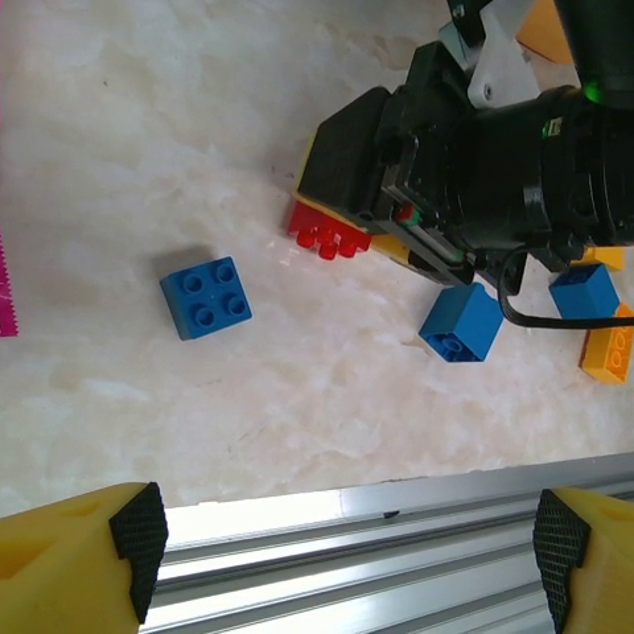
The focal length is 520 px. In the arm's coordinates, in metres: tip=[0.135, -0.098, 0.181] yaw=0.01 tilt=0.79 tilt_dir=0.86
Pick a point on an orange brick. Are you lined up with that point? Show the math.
Orange brick: at (609, 350)
Going straight down, the gripper lands at: (139, 428)
Error right in the image ~ 0.346 m
Error up in the image ~ 0.046 m
Image right, in the arm's axes = (cos(yaw), sin(yaw)) = (cos(0.01), sin(0.01)) = (1.000, 0.010)
Image up, in the arm's axes = (-sin(yaw), cos(yaw)) = (-0.010, 1.000)
Move = error right * image right + error up * image up = 0.346 * (1.000, 0.010) + 0.046 * (-0.010, 1.000) = (0.346, 0.049) m
Target = tip + move = (0.135, -0.098) + (0.346, 0.049) = (0.481, -0.049) m
Distance to move = sqrt(0.346**2 + 0.049**2) = 0.349 m
Lined up (within 0.02 m)? 0.349 >= 0.02, so no
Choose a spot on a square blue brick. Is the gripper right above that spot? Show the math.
Square blue brick: at (205, 297)
Going straight down, the gripper lands at: (139, 428)
Error right in the image ~ 0.023 m
Error up in the image ~ 0.060 m
Image right, in the arm's axes = (cos(yaw), sin(yaw)) = (cos(0.01), sin(0.01)) = (1.000, 0.010)
Image up, in the arm's axes = (-sin(yaw), cos(yaw)) = (-0.010, 1.000)
Move = error right * image right + error up * image up = 0.023 * (1.000, 0.010) + 0.060 * (-0.010, 1.000) = (0.022, 0.060) m
Target = tip + move = (0.135, -0.098) + (0.022, 0.060) = (0.157, -0.038) m
Distance to move = sqrt(0.022**2 + 0.060**2) = 0.064 m
Lined up (within 0.02 m)? 0.064 >= 0.02, so no
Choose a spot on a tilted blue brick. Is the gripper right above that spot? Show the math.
Tilted blue brick: at (461, 321)
Going straight down, the gripper lands at: (139, 428)
Error right in the image ~ 0.175 m
Error up in the image ~ 0.057 m
Image right, in the arm's axes = (cos(yaw), sin(yaw)) = (cos(0.01), sin(0.01)) = (1.000, 0.010)
Image up, in the arm's axes = (-sin(yaw), cos(yaw)) = (-0.010, 1.000)
Move = error right * image right + error up * image up = 0.175 * (1.000, 0.010) + 0.057 * (-0.010, 1.000) = (0.174, 0.059) m
Target = tip + move = (0.135, -0.098) + (0.174, 0.059) = (0.309, -0.039) m
Distance to move = sqrt(0.174**2 + 0.059**2) = 0.184 m
Lined up (within 0.02 m)? 0.184 >= 0.02, so no
